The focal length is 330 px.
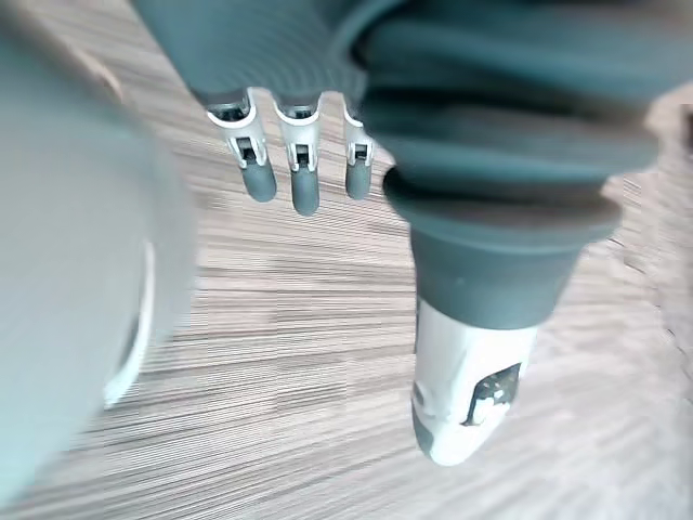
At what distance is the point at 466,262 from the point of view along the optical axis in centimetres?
6.1

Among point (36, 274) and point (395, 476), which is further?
point (395, 476)

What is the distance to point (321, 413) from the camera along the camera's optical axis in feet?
2.18

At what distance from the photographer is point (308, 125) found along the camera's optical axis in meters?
0.17

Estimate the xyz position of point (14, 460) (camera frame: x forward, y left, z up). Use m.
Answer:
(0.156, 0.168, -0.095)

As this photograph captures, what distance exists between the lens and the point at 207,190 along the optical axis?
0.55 meters

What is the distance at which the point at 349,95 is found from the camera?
65mm

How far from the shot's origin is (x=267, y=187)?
0.584 ft

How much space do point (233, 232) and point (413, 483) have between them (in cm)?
73.1

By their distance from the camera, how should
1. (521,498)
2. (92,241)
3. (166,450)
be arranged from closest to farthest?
(92,241) → (166,450) → (521,498)

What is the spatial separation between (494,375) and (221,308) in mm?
552

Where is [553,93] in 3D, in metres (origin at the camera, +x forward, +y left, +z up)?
(0.046, -0.028, 0.025)

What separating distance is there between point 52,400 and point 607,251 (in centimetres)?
191.0

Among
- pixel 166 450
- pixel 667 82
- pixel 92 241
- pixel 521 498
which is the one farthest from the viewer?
pixel 521 498

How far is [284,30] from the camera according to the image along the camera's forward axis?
0.05 metres

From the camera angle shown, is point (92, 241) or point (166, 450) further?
point (166, 450)

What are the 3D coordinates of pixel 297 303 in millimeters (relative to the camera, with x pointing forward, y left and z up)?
(641, 114, -70)

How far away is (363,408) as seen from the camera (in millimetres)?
725

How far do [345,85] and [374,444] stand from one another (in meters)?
0.80

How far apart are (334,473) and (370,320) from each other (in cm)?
32.6

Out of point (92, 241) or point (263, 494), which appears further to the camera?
point (263, 494)

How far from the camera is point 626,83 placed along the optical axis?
0.04m

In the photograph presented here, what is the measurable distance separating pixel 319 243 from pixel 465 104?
0.63 m
